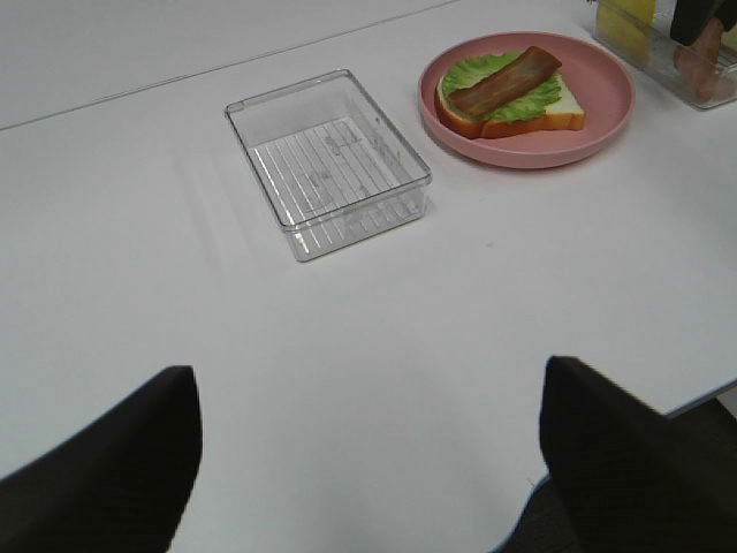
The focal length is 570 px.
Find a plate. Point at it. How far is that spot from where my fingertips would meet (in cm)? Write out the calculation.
Where the fingertips would meet: pixel (366, 400), depth ≈ 12.1 cm
Plate: pixel (602, 86), depth ≈ 58.4 cm
Ahead = object depth - fingertip depth = 58.4 - 12.1 = 46.3 cm
Right of the fingertips ≈ 24.1 cm
Down from the fingertips ≈ -19.9 cm
Total distance = √(ahead² + right² + down²) = √(46.3² + 24.1² + (-19.9)²) = 55.9 cm
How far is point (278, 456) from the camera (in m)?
0.37
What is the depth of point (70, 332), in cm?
44.8
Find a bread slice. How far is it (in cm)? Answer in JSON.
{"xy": [564, 114], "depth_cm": 54.7}
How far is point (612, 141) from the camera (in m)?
0.55
